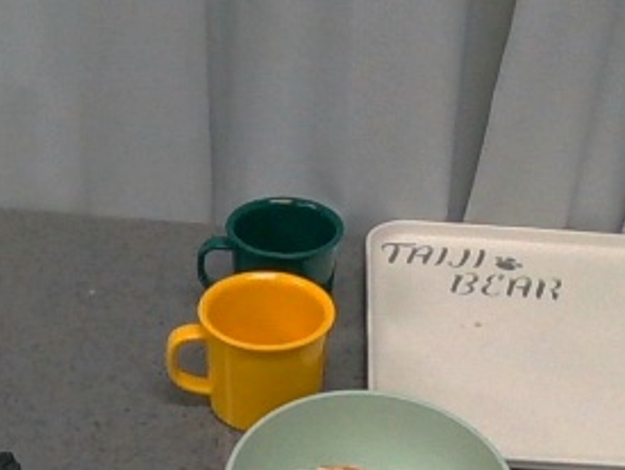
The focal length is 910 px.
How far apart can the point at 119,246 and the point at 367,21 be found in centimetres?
25.3

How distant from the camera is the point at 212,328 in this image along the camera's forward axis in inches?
19.60

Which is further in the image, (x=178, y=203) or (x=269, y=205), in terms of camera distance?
(x=178, y=203)

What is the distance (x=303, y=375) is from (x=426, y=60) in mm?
272

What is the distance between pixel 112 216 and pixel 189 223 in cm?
6.5

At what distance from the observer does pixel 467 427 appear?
1.465 ft

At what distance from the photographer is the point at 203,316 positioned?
1.662 ft

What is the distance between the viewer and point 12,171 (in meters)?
0.745

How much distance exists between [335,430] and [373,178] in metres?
0.296

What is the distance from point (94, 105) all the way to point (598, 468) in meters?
0.453

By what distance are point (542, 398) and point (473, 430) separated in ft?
0.438

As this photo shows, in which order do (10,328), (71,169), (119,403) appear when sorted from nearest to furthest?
(119,403)
(10,328)
(71,169)

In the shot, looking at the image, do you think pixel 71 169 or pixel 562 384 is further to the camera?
pixel 71 169

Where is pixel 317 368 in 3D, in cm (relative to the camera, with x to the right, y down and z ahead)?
(0.3, 7.8, 51.9)

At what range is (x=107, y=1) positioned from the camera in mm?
666

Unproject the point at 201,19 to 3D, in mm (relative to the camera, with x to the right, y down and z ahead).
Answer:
(-80, -154, 672)

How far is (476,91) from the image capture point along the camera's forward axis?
69.4 cm

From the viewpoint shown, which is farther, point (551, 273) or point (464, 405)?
point (551, 273)

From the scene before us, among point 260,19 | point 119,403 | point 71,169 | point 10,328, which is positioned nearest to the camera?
point 119,403

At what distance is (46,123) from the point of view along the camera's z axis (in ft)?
2.357

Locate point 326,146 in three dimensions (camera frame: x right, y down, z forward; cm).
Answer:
(1.1, -6.7, 71.5)

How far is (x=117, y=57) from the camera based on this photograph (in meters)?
0.687

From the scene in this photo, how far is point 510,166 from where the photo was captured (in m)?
0.705
